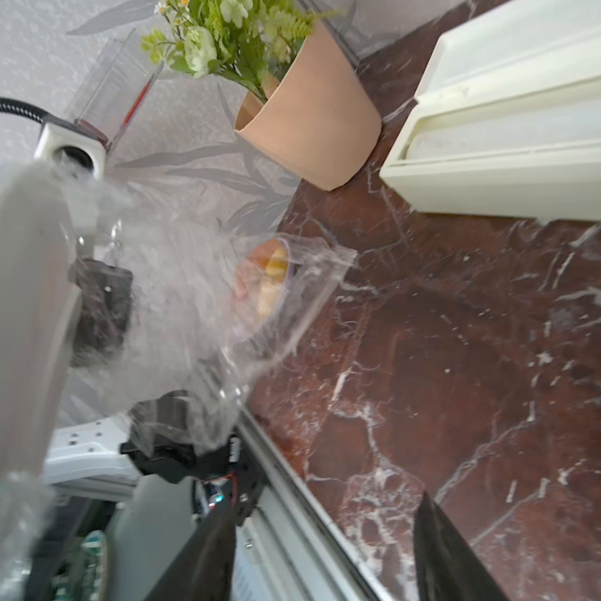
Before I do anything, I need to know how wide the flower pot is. Roughly 6.9 inches.
